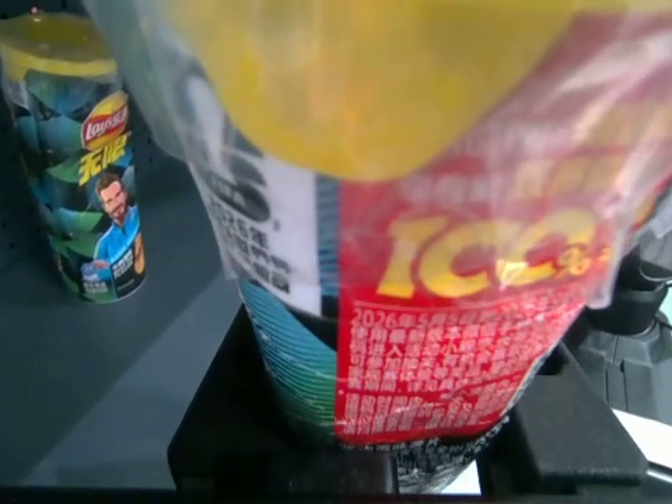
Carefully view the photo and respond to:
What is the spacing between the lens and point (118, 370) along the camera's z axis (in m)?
0.335

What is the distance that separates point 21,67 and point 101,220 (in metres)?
0.110

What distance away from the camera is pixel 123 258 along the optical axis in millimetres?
362

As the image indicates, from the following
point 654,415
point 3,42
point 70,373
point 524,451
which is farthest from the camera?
point 654,415

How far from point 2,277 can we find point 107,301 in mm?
84

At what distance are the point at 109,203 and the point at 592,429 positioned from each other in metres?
0.341

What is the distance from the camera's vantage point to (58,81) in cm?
26.2

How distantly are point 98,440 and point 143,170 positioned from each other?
0.312 meters

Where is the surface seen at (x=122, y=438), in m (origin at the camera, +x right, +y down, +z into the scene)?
(-0.138, 0.121, 0.298)

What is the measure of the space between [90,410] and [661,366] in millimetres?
566

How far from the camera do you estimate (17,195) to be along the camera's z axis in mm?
367

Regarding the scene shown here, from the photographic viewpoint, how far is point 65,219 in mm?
314

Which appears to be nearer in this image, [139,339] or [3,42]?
[3,42]

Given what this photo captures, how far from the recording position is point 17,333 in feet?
1.107

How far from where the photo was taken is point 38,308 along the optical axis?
14.04 inches

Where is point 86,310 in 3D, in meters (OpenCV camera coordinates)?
(-0.198, 0.046, 0.367)

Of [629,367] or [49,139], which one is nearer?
[49,139]

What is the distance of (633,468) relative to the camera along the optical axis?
0.203 ft

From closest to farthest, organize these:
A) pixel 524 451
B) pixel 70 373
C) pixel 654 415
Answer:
pixel 524 451 → pixel 70 373 → pixel 654 415

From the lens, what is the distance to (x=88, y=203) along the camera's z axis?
0.319 m

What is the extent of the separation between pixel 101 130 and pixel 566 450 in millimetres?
315

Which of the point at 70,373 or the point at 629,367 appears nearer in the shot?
the point at 70,373

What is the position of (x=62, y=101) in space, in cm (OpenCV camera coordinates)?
(-15.8, -8.7, 26.9)
